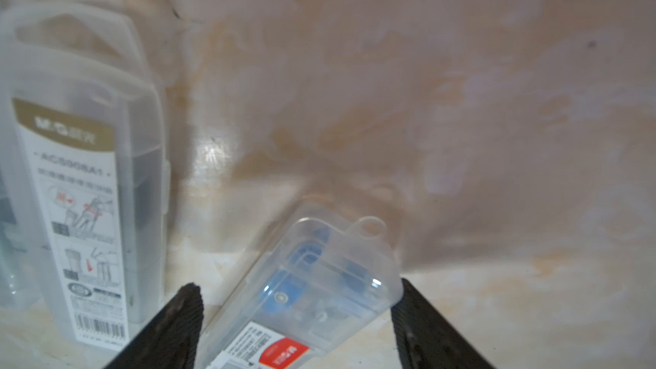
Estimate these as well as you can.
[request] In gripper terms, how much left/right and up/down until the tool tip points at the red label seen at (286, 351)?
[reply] 4 millimeters to the left; 21 millimeters down
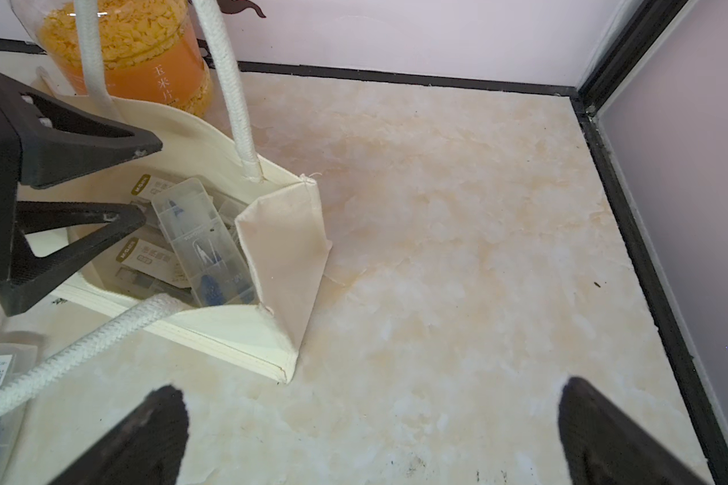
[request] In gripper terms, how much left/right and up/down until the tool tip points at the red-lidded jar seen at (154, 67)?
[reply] 211 millimeters to the left; 19 millimeters up
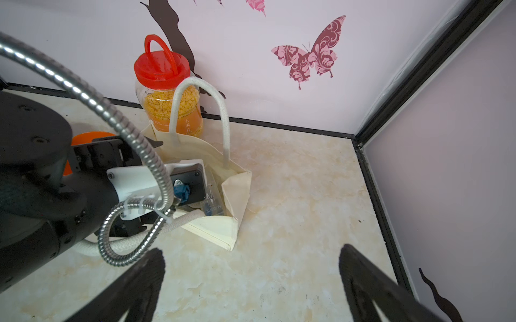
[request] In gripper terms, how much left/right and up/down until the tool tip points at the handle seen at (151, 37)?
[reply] 198 millimeters to the left; 122 millimeters up
